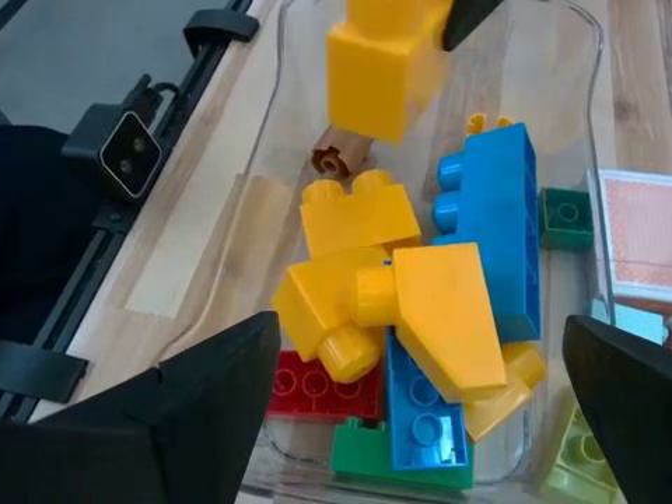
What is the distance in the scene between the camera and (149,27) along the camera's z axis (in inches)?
69.12

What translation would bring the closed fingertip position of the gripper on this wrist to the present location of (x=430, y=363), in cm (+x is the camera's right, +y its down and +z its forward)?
(1.7, 2.6, 7.4)

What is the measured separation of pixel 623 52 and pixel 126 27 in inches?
72.97

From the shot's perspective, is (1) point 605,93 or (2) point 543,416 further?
(1) point 605,93

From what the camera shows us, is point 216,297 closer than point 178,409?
No

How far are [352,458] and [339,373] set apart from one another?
0.132 ft

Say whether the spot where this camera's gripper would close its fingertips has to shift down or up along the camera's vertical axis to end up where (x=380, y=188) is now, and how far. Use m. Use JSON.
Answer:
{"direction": "up", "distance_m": 0.058}

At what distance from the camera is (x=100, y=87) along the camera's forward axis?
1610 mm

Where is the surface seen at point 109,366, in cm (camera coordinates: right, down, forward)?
(-12.8, 6.5, 27.2)

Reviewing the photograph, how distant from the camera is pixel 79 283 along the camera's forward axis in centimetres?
29.9

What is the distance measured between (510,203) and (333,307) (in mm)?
114

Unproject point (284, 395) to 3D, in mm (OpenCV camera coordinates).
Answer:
(-25, 71, 228)

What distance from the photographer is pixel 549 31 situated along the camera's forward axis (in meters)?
0.383

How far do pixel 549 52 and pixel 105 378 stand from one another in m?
0.406

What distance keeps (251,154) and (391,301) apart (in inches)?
7.63

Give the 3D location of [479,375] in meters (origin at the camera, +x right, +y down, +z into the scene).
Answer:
(0.056, 0.048, 0.171)

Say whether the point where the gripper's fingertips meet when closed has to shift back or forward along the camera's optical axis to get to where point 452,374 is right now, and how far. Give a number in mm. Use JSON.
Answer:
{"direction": "forward", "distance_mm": 66}

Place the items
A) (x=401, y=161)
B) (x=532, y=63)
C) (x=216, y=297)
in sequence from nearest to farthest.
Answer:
1. (x=216, y=297)
2. (x=401, y=161)
3. (x=532, y=63)

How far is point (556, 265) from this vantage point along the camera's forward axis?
275mm

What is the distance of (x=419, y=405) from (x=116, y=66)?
5.924 feet

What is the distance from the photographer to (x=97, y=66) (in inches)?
65.51

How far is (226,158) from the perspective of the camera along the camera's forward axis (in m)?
0.340

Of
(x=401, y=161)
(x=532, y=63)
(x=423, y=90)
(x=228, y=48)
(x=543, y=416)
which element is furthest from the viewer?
(x=228, y=48)

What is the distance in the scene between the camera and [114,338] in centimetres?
28.0

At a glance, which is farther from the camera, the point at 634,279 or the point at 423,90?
the point at 634,279

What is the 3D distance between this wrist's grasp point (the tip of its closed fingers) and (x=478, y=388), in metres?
0.080

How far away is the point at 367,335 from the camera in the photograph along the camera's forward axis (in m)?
0.212
